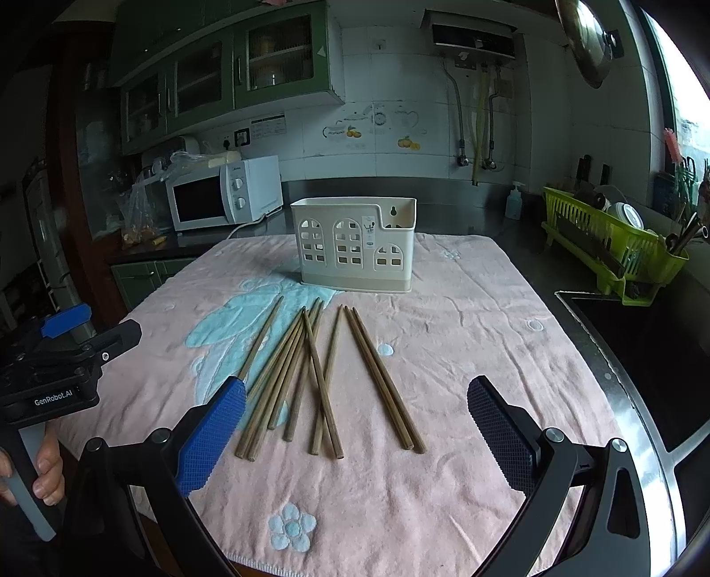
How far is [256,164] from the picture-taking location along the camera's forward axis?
897mm

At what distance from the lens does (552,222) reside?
0.650 meters

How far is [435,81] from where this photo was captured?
2.822 ft

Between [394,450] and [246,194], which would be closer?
[394,450]

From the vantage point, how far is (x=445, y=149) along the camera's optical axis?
1.027 m

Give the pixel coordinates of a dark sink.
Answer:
(644, 337)

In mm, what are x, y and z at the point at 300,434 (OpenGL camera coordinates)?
(-50, -123, -230)

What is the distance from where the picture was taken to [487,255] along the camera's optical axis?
0.563m

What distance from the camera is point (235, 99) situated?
2.398 ft

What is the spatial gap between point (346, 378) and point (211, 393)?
0.521 feet

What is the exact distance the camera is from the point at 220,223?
955 mm

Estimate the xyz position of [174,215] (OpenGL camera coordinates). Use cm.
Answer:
(-78.5, 37.8, -96.3)

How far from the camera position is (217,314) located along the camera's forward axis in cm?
40.9

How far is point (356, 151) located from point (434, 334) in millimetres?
1036

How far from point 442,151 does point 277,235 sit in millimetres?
812

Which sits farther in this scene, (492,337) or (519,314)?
(519,314)

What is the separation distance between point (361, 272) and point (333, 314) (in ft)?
0.276

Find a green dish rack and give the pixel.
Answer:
(617, 249)

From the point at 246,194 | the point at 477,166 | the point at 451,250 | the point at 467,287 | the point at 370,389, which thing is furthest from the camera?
the point at 477,166
